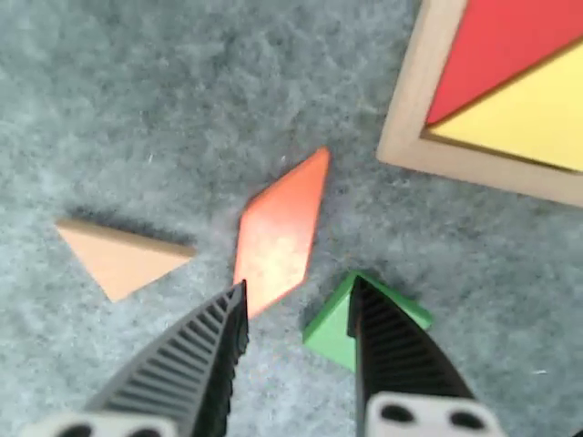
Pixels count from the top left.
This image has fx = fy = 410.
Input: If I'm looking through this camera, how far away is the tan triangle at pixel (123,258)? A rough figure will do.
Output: 5 in
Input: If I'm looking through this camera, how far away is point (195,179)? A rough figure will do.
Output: 5 in
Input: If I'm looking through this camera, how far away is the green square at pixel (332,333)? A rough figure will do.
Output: 6 in
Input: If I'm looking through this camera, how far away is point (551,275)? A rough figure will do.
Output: 6 in
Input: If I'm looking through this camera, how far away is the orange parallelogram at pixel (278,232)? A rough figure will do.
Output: 5 in
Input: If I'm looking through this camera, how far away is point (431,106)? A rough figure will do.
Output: 5 in
